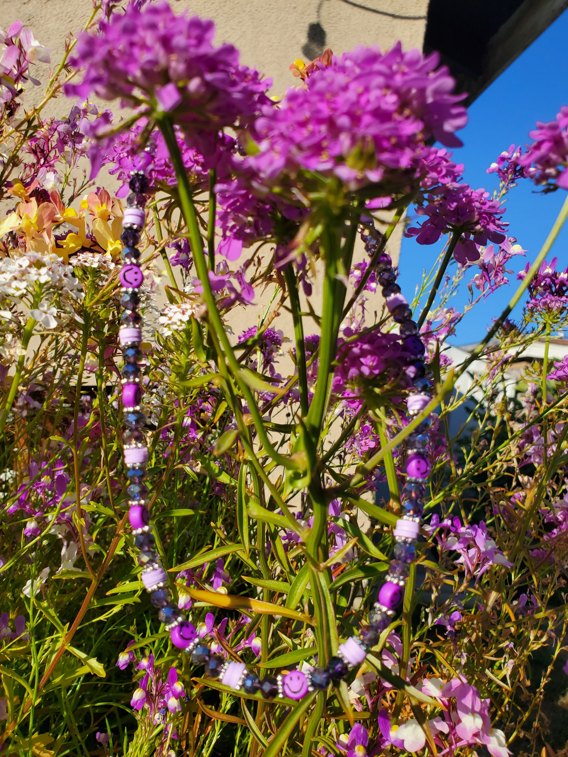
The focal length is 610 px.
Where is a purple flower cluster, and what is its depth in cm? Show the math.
Location: (360, 120)
Endpoints: (247, 160), (462, 95)
Span in pixels = sqrt((462 - 247)^2 + (160 - 95)^2) = 225 px
True span: about 5.2 cm
Depth = focal length * true span / span in pixels = 610 * 5.2 / 225 = 14.1 cm
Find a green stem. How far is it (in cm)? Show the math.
Location: (205, 283)
Endpoints: (160, 116), (281, 465)
Span in pixels = sqrt((281 - 160)^2 + (465 - 116)^2) = 369 px
True span: about 9.6 cm
Depth = focal length * true span / span in pixels = 610 * 9.6 / 369 = 15.9 cm
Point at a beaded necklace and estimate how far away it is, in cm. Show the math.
Location: (138, 483)
Endpoints: (138, 173), (323, 687)
Span in pixels = sqrt((323 - 138)^2 + (687 - 173)^2) = 546 px
True span: about 18.4 cm
Depth = focal length * true span / span in pixels = 610 * 18.4 / 546 = 20.6 cm
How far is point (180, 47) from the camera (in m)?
0.14
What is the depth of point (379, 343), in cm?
18.9
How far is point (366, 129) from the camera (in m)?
0.14
